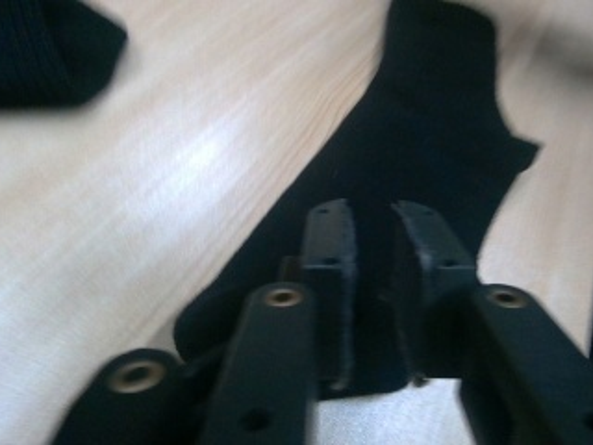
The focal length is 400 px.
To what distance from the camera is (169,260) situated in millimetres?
138

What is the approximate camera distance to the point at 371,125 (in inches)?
7.36

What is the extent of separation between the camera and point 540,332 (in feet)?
0.192

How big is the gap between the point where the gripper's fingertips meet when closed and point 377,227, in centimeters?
4.7

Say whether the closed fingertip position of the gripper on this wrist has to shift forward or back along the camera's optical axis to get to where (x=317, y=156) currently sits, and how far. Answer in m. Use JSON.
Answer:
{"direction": "forward", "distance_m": 0.061}

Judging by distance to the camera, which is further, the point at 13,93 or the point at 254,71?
the point at 254,71

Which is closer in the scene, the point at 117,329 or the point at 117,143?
the point at 117,329

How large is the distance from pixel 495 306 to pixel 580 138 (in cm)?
22.1

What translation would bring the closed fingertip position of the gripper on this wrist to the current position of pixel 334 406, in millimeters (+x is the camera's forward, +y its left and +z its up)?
(7, 9, -48)

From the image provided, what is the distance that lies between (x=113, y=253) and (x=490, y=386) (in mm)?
117

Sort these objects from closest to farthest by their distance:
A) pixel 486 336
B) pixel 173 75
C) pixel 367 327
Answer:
pixel 486 336
pixel 367 327
pixel 173 75

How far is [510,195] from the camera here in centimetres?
18.8

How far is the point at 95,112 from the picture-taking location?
161mm

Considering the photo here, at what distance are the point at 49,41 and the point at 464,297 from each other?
0.536 feet

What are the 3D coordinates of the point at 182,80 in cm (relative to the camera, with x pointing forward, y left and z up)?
(17.9, 4.9, 6.2)

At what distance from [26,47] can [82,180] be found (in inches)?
1.98

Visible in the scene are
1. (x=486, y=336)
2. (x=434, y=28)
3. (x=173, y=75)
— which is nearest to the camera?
(x=486, y=336)

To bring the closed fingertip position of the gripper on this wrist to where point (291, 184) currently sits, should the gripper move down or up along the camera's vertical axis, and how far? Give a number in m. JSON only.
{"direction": "up", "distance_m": 0.023}

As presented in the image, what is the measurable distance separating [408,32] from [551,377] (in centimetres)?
22.5

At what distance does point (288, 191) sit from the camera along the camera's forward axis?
0.529 ft

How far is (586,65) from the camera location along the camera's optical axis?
27.3cm

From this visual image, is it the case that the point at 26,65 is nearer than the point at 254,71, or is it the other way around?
the point at 26,65

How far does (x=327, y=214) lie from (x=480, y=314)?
4.7 cm

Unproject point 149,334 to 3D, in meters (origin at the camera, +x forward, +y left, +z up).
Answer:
(0.125, 0.044, -0.034)

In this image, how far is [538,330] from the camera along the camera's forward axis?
59 mm

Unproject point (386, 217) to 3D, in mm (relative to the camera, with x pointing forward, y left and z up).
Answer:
(161, -37, 2)

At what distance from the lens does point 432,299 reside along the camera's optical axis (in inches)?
2.94
